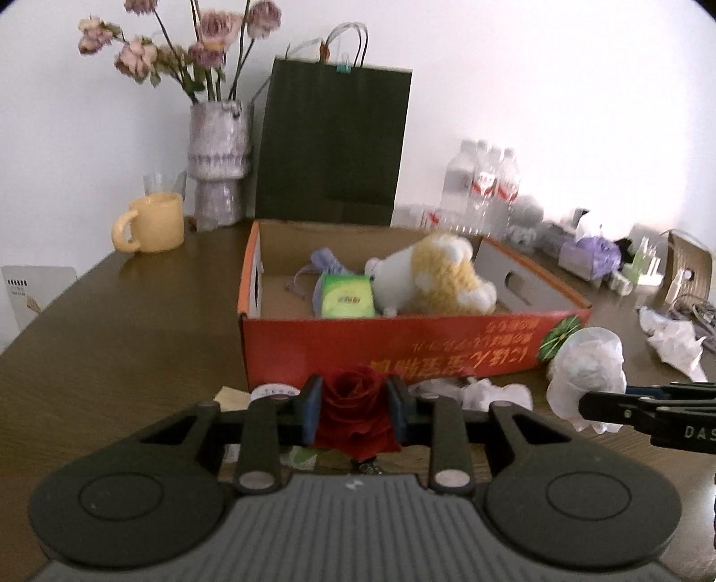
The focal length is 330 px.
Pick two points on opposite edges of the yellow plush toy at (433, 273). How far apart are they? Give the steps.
Real size ≈ 10.9 cm
Endpoints: (369, 275), (476, 273)
Apparent size = √((476 − 369)² + (275 − 273)²) = 107 px
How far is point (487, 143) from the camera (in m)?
0.635
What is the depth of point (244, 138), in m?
0.542
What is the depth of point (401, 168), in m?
0.690
